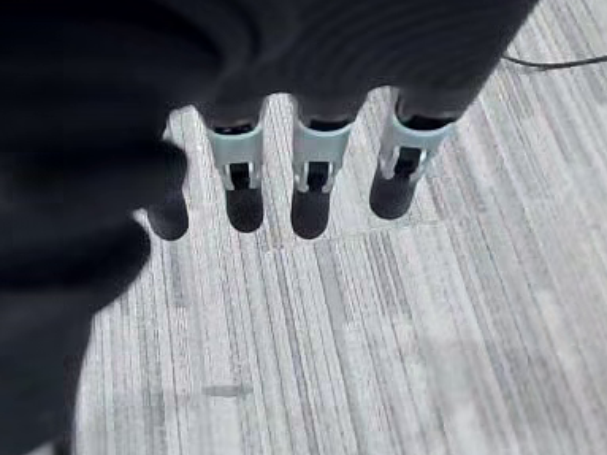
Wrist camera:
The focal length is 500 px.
Q1. Need depth of pixel (x=15, y=297) from the camera. Answer in a sentence.
A1. The distance from the camera to pixel (x=15, y=297) is 0.060 meters.

Q2. what is distance of pixel (x=164, y=438) to the camera
Answer in a sentence.
A2. Pixel (x=164, y=438) lies at roughly 0.528 meters from the camera.

Q3. What depth does the camera see pixel (x=45, y=436) at? Answer in a sentence.
A3. The estimated depth of pixel (x=45, y=436) from the camera is 0.076 meters.

Q4. Does pixel (x=135, y=417) appear closer to the camera than pixel (x=54, y=374) in this picture?
A4. No

Q5. Report the depth value at pixel (x=507, y=116). Answer in a sentence.
A5. Looking through the camera, pixel (x=507, y=116) is about 0.780 meters away.

Q6. What is the depth value of pixel (x=561, y=263)? Answer in a sentence.
A6. The camera's distance to pixel (x=561, y=263) comes out to 0.692 meters.

Q7. Pixel (x=164, y=438) from pixel (x=507, y=116), distance? Answer in a sentence.
A7. distance from pixel (x=164, y=438) to pixel (x=507, y=116) is roughly 0.647 meters

